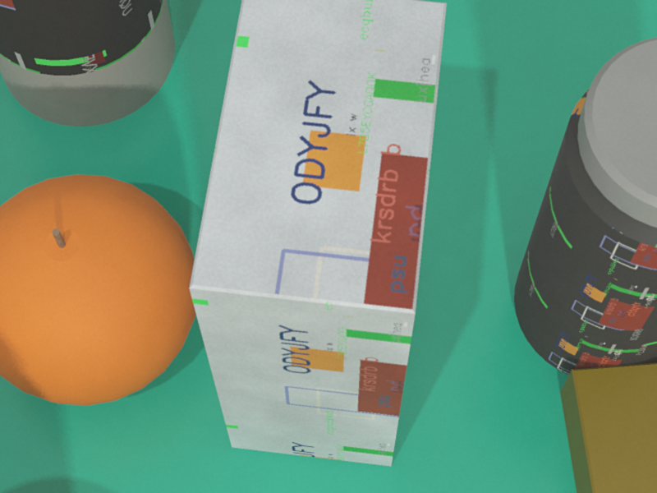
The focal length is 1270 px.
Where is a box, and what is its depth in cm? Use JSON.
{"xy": [319, 223], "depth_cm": 34.4}
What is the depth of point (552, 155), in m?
0.530
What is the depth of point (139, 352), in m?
0.436
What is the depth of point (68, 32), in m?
0.474
